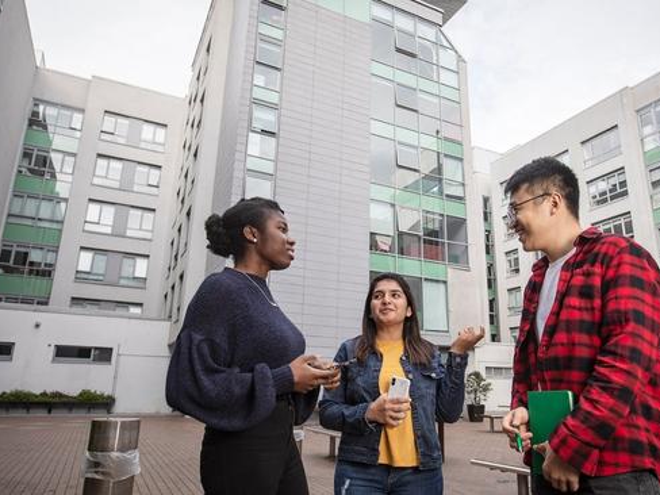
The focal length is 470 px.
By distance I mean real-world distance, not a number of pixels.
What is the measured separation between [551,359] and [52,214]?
116 feet

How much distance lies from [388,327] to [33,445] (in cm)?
1225

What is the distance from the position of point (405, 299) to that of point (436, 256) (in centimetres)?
2054

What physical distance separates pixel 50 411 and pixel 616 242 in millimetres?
26367

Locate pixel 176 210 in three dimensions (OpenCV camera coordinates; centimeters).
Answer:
(-977, -238, 3083)

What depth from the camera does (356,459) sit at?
269 centimetres

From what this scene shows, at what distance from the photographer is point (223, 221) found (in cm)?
267

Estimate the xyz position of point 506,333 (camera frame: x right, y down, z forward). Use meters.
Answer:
(14.39, 6.99, 37.27)

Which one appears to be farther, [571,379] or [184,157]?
[184,157]

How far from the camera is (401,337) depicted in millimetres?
3169

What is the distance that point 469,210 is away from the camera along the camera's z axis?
24.7m

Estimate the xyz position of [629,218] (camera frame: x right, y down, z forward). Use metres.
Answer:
(18.09, -1.76, 27.12)

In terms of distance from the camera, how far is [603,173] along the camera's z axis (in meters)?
29.0

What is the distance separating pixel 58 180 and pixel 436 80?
25020 millimetres

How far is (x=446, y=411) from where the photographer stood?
299cm

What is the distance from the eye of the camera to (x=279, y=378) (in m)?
2.11

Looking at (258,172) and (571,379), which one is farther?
(258,172)

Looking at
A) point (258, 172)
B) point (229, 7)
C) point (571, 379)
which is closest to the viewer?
point (571, 379)

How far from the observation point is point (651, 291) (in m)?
1.77

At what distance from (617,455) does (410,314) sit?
1.69 m

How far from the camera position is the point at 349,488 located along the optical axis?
267 cm

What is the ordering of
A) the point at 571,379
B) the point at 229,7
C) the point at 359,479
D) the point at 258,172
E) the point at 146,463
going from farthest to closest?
1. the point at 229,7
2. the point at 258,172
3. the point at 146,463
4. the point at 359,479
5. the point at 571,379
